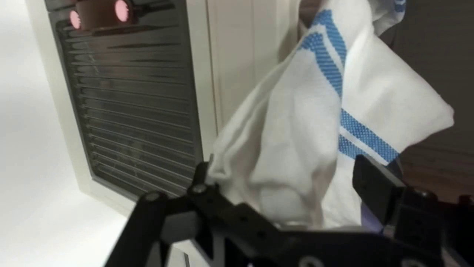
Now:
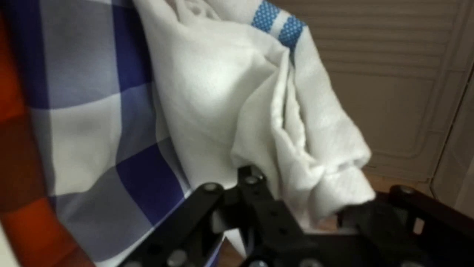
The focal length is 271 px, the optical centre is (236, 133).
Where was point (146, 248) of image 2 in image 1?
on the gripper
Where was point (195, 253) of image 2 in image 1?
on the gripper
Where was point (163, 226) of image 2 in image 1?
on the gripper
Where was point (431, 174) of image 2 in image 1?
out of view
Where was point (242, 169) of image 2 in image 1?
moved
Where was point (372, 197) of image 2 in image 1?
on the gripper
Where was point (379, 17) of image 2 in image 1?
out of view
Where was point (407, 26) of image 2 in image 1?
out of view
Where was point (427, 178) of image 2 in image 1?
out of view
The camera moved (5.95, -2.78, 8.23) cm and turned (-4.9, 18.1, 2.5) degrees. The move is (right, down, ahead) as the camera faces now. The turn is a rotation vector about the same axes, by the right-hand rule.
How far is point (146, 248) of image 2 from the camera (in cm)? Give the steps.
Match in image 1: it moves with the camera, so can't triangulate
Depth ~ 8.4 cm
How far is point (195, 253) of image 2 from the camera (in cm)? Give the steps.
Match in image 1: it moves with the camera, so can't triangulate
Depth ~ 9.5 cm
